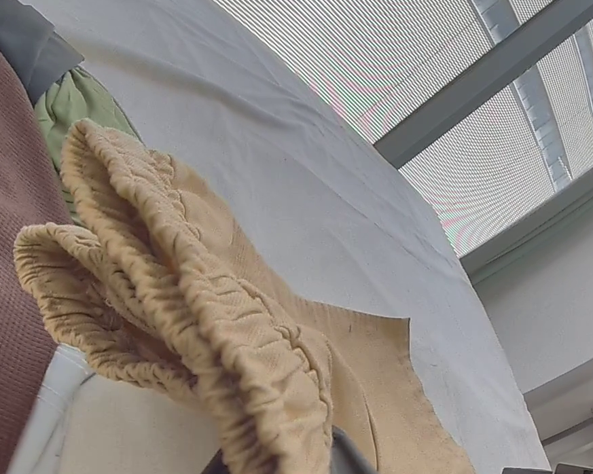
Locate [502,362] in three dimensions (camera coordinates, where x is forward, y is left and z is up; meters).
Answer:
(1.010, -0.671, -0.401)

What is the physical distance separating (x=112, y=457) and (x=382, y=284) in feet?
1.528

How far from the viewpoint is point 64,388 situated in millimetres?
144

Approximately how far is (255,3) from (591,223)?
2061 millimetres

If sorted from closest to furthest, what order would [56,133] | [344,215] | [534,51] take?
[56,133] < [344,215] < [534,51]

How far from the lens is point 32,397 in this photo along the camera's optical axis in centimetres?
12.6

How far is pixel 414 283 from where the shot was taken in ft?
2.290

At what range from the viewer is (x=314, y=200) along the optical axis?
1.771 feet

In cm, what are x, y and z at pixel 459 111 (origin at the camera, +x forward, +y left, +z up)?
(136.6, -68.7, 53.0)

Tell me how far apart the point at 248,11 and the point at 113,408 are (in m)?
1.205

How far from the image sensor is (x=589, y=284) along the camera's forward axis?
160.6cm

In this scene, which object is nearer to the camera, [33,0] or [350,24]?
[33,0]

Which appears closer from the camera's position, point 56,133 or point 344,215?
point 56,133

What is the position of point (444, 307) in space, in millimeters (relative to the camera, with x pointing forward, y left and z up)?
(779, -346, -162)

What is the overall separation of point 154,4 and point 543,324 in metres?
2.217

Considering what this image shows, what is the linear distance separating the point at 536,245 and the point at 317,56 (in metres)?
1.655

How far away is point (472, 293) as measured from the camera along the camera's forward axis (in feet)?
4.022

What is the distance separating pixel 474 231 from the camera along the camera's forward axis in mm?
1963

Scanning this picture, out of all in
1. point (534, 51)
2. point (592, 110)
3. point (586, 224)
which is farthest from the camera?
point (586, 224)

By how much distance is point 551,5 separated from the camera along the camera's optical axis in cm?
114.2

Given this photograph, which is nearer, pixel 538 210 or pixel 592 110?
pixel 592 110

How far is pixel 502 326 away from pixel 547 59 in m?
1.440

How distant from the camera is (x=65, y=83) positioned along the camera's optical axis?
0.678 feet
